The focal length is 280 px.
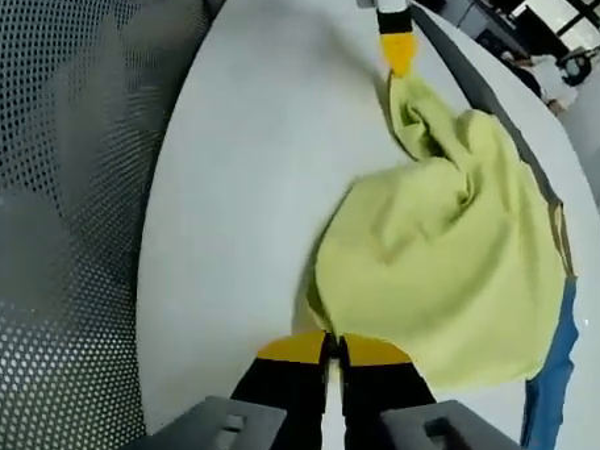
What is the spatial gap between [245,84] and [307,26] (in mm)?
121

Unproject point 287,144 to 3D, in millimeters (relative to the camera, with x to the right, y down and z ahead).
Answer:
(-8, -50, 168)

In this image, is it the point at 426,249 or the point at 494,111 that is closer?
the point at 426,249

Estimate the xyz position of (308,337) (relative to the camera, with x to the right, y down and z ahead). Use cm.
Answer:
(0.3, 4.5, 10.4)

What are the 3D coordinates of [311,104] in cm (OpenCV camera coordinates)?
(0.7, -8.7, 18.7)

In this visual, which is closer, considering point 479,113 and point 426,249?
point 426,249

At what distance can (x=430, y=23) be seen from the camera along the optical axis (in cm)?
37.7

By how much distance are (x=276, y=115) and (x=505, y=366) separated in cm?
26.5

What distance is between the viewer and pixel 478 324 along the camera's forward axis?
162 millimetres

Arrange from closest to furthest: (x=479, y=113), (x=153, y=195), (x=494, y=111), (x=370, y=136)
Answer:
1. (x=153, y=195)
2. (x=370, y=136)
3. (x=479, y=113)
4. (x=494, y=111)

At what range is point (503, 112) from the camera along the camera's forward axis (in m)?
0.337

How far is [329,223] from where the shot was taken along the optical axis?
15.9 centimetres

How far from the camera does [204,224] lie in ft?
0.442

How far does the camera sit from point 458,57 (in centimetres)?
35.1

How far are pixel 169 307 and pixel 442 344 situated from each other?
0.155m

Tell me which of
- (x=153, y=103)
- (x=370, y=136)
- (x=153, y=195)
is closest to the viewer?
(x=153, y=195)

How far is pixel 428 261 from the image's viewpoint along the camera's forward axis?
167mm

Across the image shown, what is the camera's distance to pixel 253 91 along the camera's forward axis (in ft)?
0.572

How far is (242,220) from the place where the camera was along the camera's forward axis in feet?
0.466

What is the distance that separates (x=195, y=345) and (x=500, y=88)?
0.624m

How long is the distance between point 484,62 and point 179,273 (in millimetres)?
670

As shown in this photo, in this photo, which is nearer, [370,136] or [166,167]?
[166,167]

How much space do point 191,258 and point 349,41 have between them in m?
0.257
